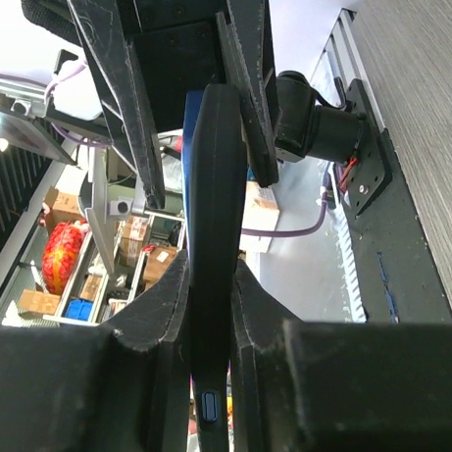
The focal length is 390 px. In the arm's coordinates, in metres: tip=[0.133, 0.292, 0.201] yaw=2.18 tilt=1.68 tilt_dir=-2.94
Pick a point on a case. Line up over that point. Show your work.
Case: at (216, 217)
Spot straight below the gripper: right of the image
Gap right in the image ≈ 0.040 m (as if seen from straight overhead; perspective puts the point's pixel left of the landing spot)
Gap up in the image ≈ -0.042 m
Image right, in the arm's axes = (cos(yaw), sin(yaw)) = (cos(2.18), sin(2.18)) = (-0.572, 0.820)
Image up, in the arm's axes = (-sin(yaw), cos(yaw)) = (-0.820, -0.572)
Move = gap right × image right + gap up × image up = 0.040 × (-0.572, 0.820) + (-0.042) × (-0.820, -0.572) = (0.012, 0.057) m
Goal = tip + move = (0.133, 0.292) + (0.012, 0.057) = (0.145, 0.349) m
Length of the move = √(0.012² + 0.057²) = 0.058 m
Lined up before moving (within 0.02 m)? 0.058 ≥ 0.02, so no
